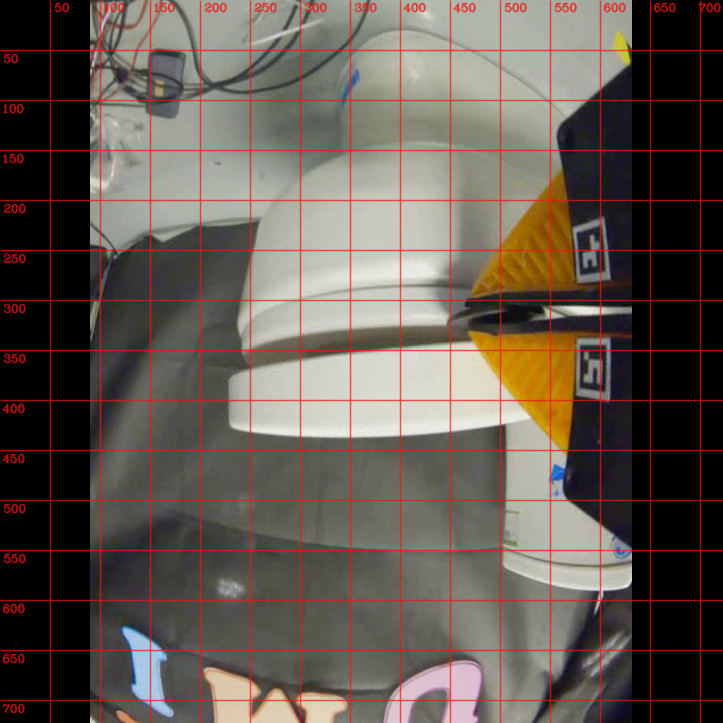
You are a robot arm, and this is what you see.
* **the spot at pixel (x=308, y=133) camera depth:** 0.39 meters.
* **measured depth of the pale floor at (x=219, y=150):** 0.41 meters.
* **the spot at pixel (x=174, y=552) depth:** 0.58 meters.
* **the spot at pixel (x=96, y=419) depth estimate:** 0.64 meters.
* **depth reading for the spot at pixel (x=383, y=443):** 0.67 meters.
